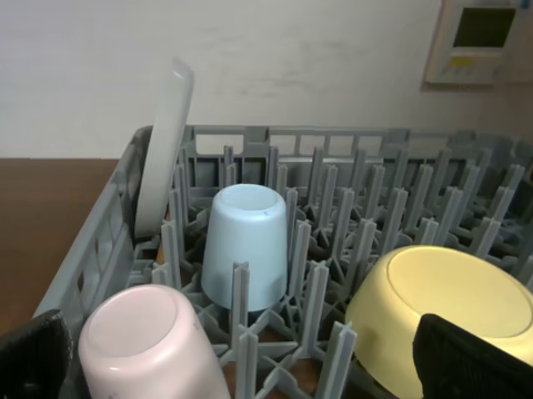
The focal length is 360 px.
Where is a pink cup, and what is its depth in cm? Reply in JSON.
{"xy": [149, 343], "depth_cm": 16.9}
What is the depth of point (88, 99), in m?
0.578
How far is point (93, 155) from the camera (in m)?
0.622
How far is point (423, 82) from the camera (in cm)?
59.6
